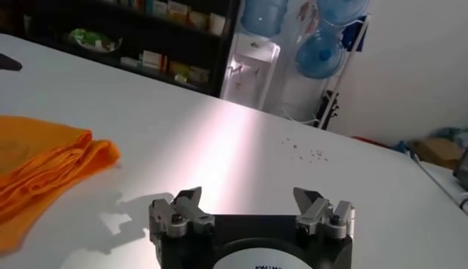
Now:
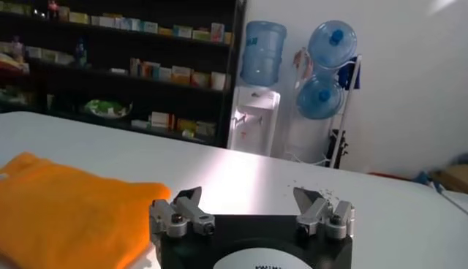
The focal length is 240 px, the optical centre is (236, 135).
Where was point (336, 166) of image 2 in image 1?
[323, 126]
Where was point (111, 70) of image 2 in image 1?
out of view
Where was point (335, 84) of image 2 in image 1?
[338, 43]
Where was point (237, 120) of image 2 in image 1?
[233, 69]
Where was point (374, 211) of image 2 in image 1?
[357, 174]
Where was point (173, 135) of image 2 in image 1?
[165, 78]
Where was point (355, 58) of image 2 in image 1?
[363, 18]
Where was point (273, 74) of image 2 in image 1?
[276, 25]
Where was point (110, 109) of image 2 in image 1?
[98, 41]
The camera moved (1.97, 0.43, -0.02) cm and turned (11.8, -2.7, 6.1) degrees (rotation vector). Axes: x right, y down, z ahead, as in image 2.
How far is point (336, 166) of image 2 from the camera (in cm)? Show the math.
Match in image 1: (323, 126)
Lens distortion: small
Corrected for the turn = (323, 126) rotated by (-11.8, 2.7, -6.1) degrees = (338, 166)
Shift in x = 338 − 336 = 2 px, too small to triangulate
Estimated depth ≈ 179.4 cm
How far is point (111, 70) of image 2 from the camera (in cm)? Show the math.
Match in image 1: out of view, so can't triangulate
Estimated depth ≈ 187.1 cm
